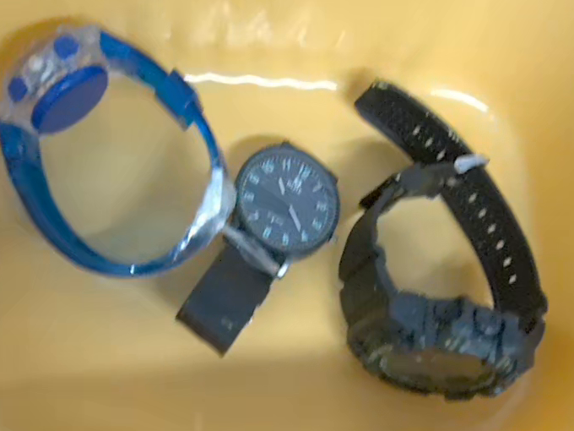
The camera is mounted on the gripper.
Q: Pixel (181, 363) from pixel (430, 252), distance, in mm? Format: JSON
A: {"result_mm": 109}
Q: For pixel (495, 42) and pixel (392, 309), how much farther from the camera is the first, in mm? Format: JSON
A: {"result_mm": 52}
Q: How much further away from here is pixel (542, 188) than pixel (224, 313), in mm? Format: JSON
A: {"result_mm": 70}
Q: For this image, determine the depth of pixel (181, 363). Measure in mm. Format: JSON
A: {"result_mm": 195}
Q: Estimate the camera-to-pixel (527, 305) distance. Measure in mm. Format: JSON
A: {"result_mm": 215}
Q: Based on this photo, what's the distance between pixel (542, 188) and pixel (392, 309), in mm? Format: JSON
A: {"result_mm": 108}
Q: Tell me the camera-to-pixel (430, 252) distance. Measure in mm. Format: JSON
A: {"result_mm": 236}
